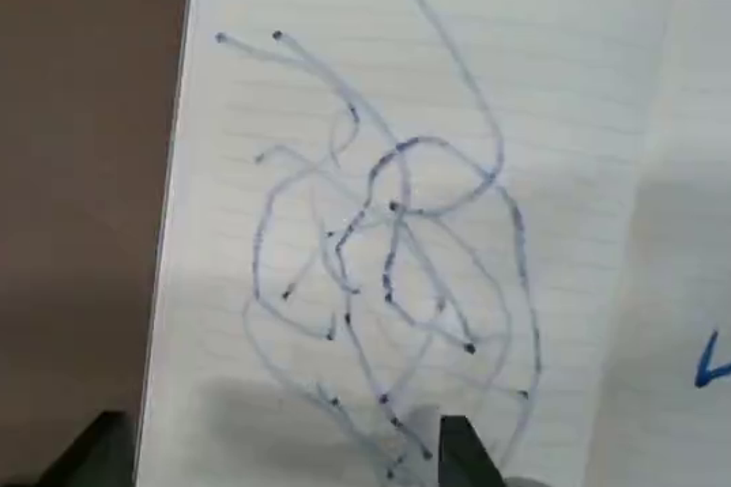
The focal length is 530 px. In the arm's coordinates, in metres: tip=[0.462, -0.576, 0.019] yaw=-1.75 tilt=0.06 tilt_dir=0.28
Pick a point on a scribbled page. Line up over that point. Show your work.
Scribbled page: pixel (671, 440)
Spot straight below the gripper: (291, 407)
Gap right in the image ≈ 0.114 m
Gap up in the image ≈ -0.005 m
Image right, in the arm's axes = (cos(yaw), sin(yaw)) = (cos(-1.75), sin(-1.75)) = (-0.178, -0.984)
Image up, in the arm's axes = (-sin(yaw), cos(yaw)) = (0.984, -0.178)
Move = gap right × image right + gap up × image up = 0.114 × (-0.178, -0.984) + (-0.005) × (0.984, -0.178) = (-0.025, -0.111) m
New position = tip + move = (0.462, -0.576) + (-0.025, -0.111) = (0.437, -0.687) m
Length of the move = √((-0.025)² + (-0.111)²) = 0.114 m
Already lined up (within 0.02 m)? 0.114 ≥ 0.02, so no
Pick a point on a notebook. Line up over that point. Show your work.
Notebook: pixel (456, 192)
Spot straight below the gripper: (291, 407)
Gap right in the image ≈ 0.050 m
Gap up in the image ≈ 0.068 m
Image right, in the arm's axes = (cos(yaw), sin(yaw)) = (cos(-1.75), sin(-1.75)) = (-0.178, -0.984)
Image up, in the arm's axes = (-sin(yaw), cos(yaw)) = (0.984, -0.178)
Move = gap right × image right + gap up × image up = 0.050 × (-0.178, -0.984) + 0.068 × (0.984, -0.178) = (0.058, -0.061) m
New position = tip + move = (0.462, -0.576) + (0.058, -0.061) = (0.520, -0.637) m
Length of the move = √(0.058² + (-0.061)²) = 0.084 m
Already lined up (within 0.02 m)? 0.084 ≥ 0.02, so no
